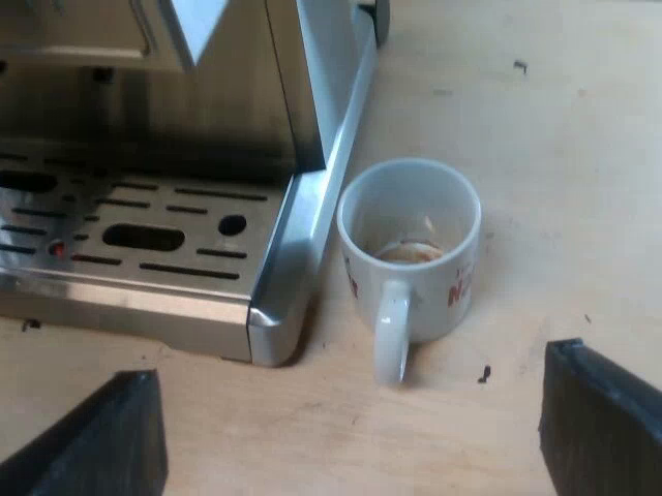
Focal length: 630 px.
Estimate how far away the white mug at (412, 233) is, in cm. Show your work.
Real size ≈ 11.8 cm
Opposite edges: (396, 160), (436, 338)
Size in the image = √((436 − 396)² + (338 − 160)²) = 182 px
Distance from the camera = focal length × real size / size in the image = 630 × 11.8 / 182 = 40.8 cm
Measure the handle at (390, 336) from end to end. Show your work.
Real size ≈ 6.1 cm
Opposite edges: (389, 384), (393, 281)
Size in the image = √((393 − 389)² + (384 − 281)²) = 103 px
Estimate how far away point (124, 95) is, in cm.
41.7
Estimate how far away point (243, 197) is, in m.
0.428
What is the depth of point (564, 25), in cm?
58.9
